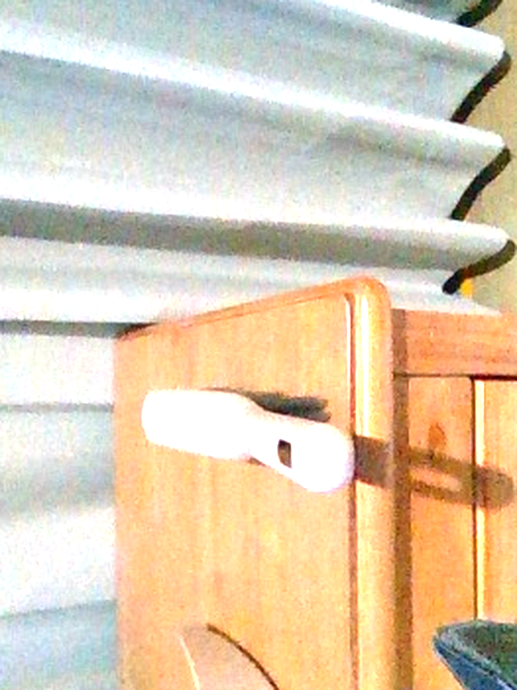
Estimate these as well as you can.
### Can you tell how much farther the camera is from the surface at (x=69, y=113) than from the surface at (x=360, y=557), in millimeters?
about 340 mm

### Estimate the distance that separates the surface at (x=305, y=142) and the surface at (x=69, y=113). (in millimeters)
about 277 mm

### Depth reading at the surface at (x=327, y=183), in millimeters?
about 928 mm

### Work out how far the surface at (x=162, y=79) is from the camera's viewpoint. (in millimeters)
about 772 mm

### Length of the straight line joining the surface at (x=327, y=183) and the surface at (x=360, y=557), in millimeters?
about 587 mm

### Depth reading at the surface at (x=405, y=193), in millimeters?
about 1007 mm

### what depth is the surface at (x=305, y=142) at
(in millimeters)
about 912 mm

